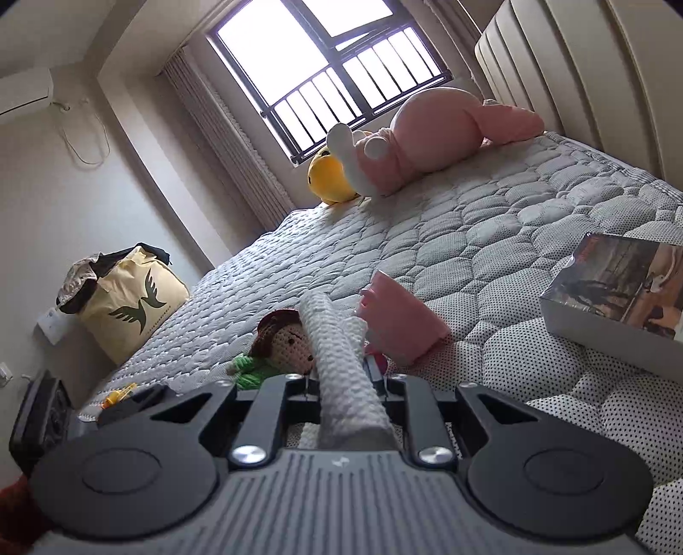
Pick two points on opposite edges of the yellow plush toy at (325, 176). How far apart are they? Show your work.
True size ≈ 18.1 cm
Opposite edges: (314, 156), (339, 202)
Size in the image = √((339 − 314)² + (202 − 156)²) = 52 px
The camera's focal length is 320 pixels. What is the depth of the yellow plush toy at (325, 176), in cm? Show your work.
Distance = focal length × true size ÷ size in the image = 320 × 18.1 ÷ 52 = 111.4 cm
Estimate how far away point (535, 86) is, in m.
0.525
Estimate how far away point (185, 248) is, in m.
1.971
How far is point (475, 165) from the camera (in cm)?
60.4
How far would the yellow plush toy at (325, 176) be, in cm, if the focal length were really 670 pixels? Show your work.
Distance = focal length × true size ÷ size in the image = 670 × 18.1 ÷ 52 = 233.2 cm
